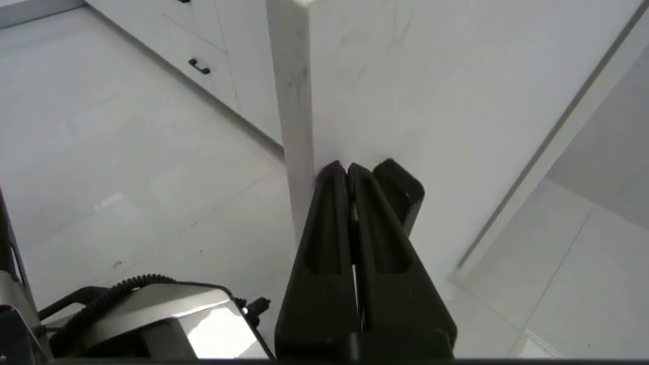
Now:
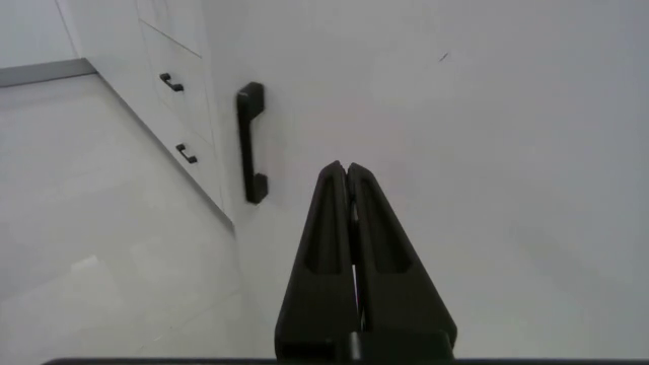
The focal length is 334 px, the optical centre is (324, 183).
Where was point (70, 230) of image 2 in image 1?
[110, 147]
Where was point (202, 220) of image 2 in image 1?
[221, 127]
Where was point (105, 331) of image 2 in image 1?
[164, 213]
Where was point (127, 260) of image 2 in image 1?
[165, 164]
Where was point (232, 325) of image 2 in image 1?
[264, 200]
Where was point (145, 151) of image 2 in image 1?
[155, 75]
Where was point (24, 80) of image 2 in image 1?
[16, 20]
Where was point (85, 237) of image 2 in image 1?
[125, 151]
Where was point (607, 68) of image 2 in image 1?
out of view
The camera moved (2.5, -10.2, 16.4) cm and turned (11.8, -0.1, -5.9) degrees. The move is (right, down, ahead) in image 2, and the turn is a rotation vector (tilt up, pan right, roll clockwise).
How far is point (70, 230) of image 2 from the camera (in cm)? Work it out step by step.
Same point in image 1: (110, 147)
Lens distortion: small
Corrected for the turn = (110, 147) rotated by (-11.8, 0.1, 5.9) degrees = (114, 194)
Shift in x = 114 - 70 = 44 px
Pixels from centre = 114 - 324 = -210 px
Depth = (focal length * move right - pixels from centre * move ahead) / shift = (334 * 2.5 - (-210) * 16.4) / 44 = (835 - (-3444)) / 44 = 4279 / 44 = 97.2 cm
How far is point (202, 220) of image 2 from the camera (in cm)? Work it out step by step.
Same point in image 1: (221, 127)
Lens distortion: small
Corrected for the turn = (221, 127) rotated by (-11.8, 0.1, 5.9) degrees = (226, 186)
Shift in y = 186 - 220 = -34 px
Pixels from centre = 186 - 183 = 3 px
Depth = (focal length * move down - pixels from centre * move ahead) / shift = (334 * (-10.2) - 3 * 16.4) / (-34) = (-3406.8 - 49.2) / (-34) = -3456 / (-34) = 101.6 cm
